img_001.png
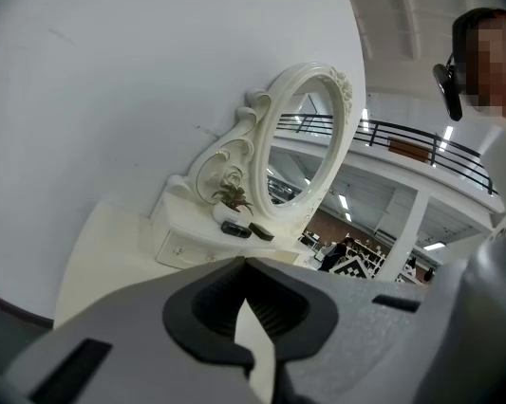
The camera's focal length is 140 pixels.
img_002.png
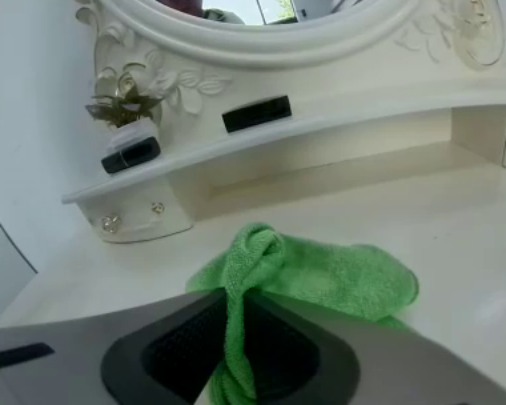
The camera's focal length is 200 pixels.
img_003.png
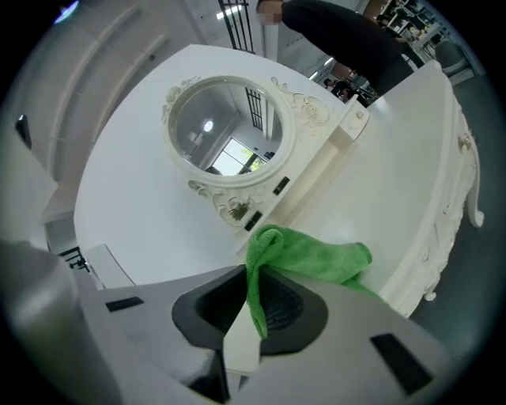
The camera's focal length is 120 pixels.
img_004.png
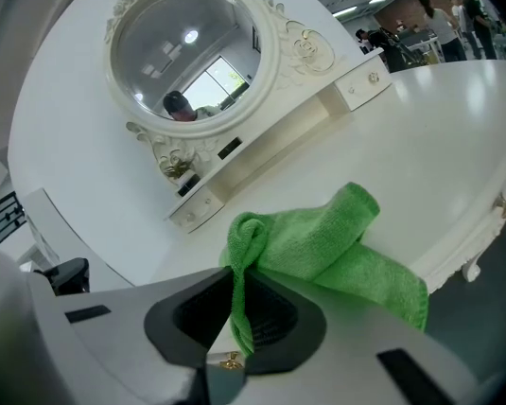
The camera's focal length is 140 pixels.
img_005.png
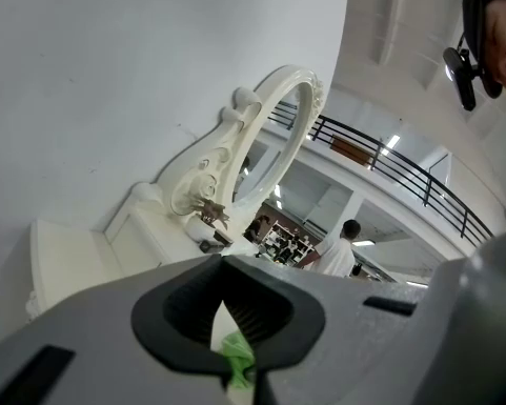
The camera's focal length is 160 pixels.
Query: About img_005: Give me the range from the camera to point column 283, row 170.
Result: 83 centimeters
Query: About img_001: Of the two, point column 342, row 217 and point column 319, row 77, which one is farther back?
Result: Point column 342, row 217
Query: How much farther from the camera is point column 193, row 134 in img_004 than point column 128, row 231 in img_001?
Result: 15 centimeters
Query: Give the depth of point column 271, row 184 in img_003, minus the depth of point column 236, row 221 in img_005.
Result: -23 centimeters
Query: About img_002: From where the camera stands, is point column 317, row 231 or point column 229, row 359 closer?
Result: Point column 229, row 359
